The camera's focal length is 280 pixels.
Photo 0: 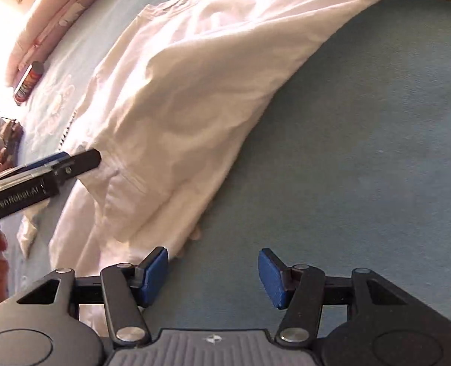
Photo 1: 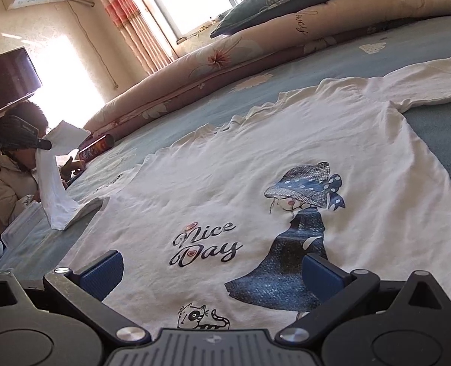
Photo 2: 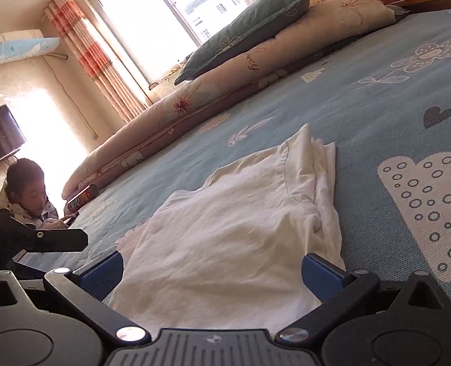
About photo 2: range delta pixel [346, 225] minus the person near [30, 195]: -33.6 in.
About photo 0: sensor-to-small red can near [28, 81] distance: 33.4 in.
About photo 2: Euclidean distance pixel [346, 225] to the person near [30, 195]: 51.3 in.
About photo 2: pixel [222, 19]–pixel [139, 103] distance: 48.1 in.
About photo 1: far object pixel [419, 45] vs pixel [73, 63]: Pixel [73, 63].
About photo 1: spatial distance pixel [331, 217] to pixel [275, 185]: 3.2 in.
